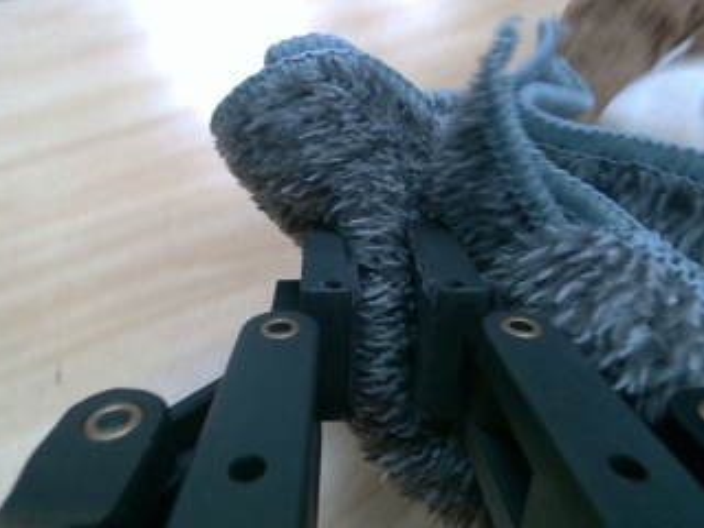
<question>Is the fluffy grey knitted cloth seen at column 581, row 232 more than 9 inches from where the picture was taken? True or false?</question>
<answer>False</answer>
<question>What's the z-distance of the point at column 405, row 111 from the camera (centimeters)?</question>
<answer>11.6 centimeters</answer>
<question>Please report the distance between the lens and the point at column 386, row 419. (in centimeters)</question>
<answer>9.4 centimeters</answer>
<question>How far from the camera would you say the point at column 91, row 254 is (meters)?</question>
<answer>0.210 meters</answer>
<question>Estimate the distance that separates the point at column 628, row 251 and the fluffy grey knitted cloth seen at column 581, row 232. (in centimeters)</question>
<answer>1.0 centimeters</answer>
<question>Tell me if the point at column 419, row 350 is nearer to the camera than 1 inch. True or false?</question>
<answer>False</answer>
